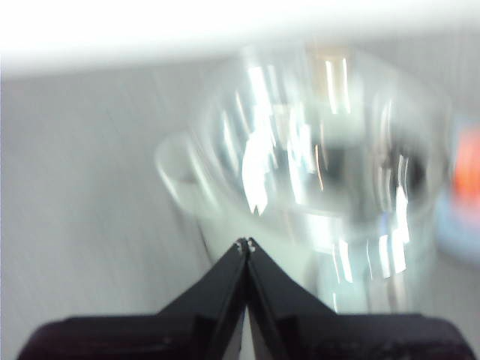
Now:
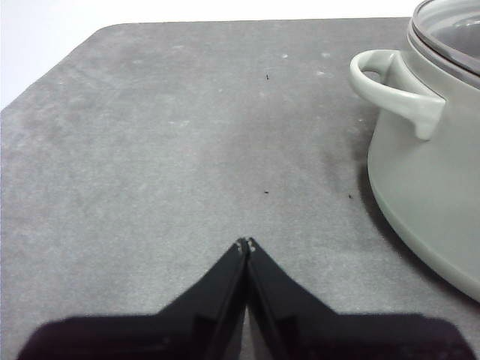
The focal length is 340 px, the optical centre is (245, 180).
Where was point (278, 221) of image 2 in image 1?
[139, 273]
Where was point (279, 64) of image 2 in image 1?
[123, 112]
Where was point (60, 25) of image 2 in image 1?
out of view
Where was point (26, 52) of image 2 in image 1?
out of view
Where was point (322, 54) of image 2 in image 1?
[160, 96]
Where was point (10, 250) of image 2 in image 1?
out of view
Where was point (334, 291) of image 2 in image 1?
hidden
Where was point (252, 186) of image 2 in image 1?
[114, 247]
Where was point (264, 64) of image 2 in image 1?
[109, 114]
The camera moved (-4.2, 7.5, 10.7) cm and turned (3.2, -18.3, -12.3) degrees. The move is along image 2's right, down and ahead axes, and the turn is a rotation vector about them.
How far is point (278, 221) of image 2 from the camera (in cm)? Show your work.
Match in image 1: (139, 273)
Lens distortion: small
Corrected for the turn = (139, 273) rotated by (-3.2, 18.3, 12.3) degrees = (231, 276)
Shift in y = 276 − 221 = 55 px
Pixels from centre = 276 − 180 = 96 px
Depth = (focal length × move down − pixels from centre × move ahead) ÷ shift = (340 × 7.5 − 96 × 10.7) ÷ 55 = (2550 − 1027.2) ÷ 55 = 1522.8 ÷ 55 = 27.7 cm
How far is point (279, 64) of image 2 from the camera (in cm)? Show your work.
Match in image 1: (123, 112)
Lens distortion: small
Corrected for the turn = (123, 112) rotated by (-3.2, 18.3, 12.3) degrees = (250, 123)
Shift in y = 123 − 64 = 59 px
Pixels from centre = 123 − 180 = -57 px
Depth = (focal length × move down − pixels from centre × move ahead) ÷ shift = (340 × 7.5 − (-57) × 10.7) ÷ 59 = (2550 − (-609.9)) ÷ 59 = 3159.9 ÷ 59 = 53.6 cm
